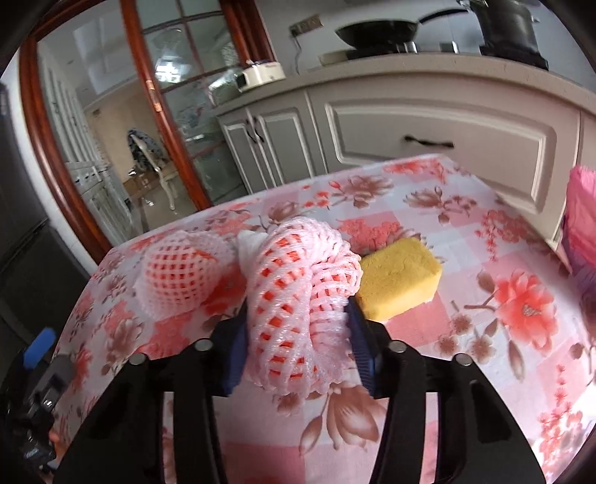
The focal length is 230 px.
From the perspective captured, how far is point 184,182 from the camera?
1276 mm

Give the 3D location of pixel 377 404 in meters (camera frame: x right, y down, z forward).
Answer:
(0.049, 0.101, 0.114)

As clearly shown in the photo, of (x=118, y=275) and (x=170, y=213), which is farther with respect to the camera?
(x=170, y=213)

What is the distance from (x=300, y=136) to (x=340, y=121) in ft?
0.688

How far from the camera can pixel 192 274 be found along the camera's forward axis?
0.186m

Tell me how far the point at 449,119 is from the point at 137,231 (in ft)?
10.108

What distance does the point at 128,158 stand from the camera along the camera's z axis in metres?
3.921

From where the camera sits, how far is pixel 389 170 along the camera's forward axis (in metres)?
0.343

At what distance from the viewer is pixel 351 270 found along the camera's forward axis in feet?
0.408

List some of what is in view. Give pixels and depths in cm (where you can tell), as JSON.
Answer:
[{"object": "pink bag", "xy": [583, 220]}, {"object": "pink foam net", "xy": [301, 295]}, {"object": "yellow sponge", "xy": [399, 279], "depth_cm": 14.8}, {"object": "bench", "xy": [459, 409], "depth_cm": 4.3}]

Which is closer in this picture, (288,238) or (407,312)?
(288,238)

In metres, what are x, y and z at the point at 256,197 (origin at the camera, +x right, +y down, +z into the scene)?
(-0.075, -0.085, 0.392)

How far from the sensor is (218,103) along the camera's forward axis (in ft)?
4.155

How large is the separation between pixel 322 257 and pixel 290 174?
2.983 feet

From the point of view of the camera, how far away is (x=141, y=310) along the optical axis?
0.244 m

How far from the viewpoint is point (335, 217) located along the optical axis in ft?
0.919

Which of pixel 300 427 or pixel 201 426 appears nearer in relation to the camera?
pixel 201 426

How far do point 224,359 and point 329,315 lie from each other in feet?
0.183
